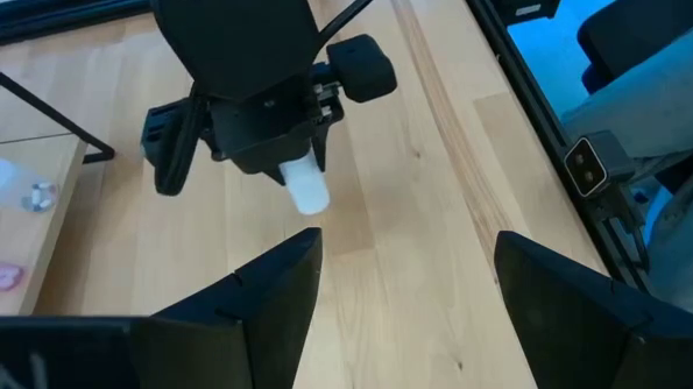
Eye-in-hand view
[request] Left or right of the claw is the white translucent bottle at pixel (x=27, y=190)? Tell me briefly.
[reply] Left for the white translucent bottle at pixel (x=27, y=190).
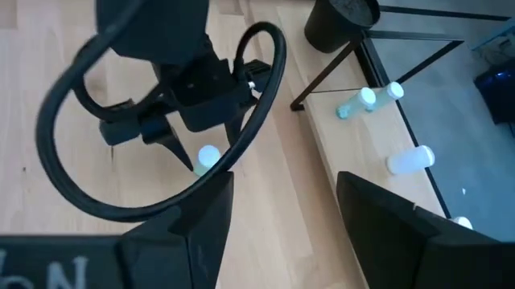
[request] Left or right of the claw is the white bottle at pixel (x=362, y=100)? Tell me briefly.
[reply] Right for the white bottle at pixel (x=362, y=100).
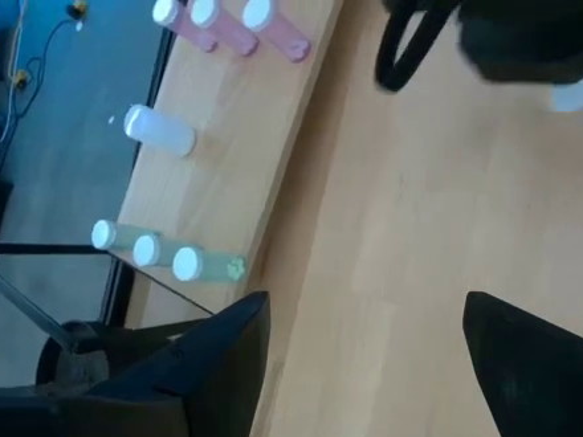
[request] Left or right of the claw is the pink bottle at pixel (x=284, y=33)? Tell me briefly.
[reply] Left for the pink bottle at pixel (x=284, y=33).
